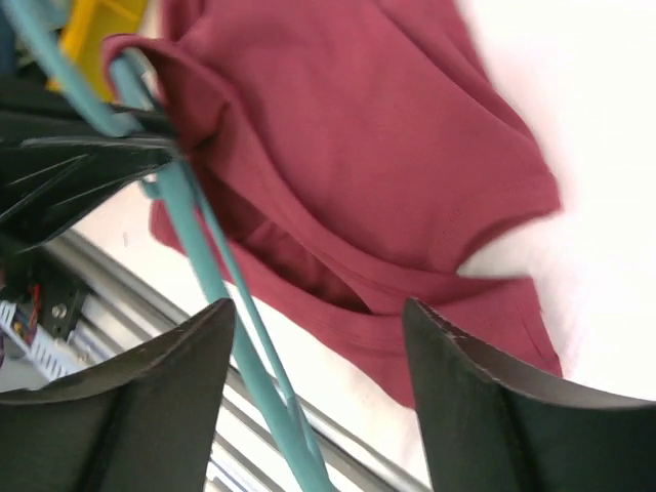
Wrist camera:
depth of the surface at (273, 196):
0.274 meters
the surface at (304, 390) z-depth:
0.290 meters
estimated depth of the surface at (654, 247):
0.201 meters
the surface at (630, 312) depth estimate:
0.205 meters
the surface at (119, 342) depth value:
0.380 meters
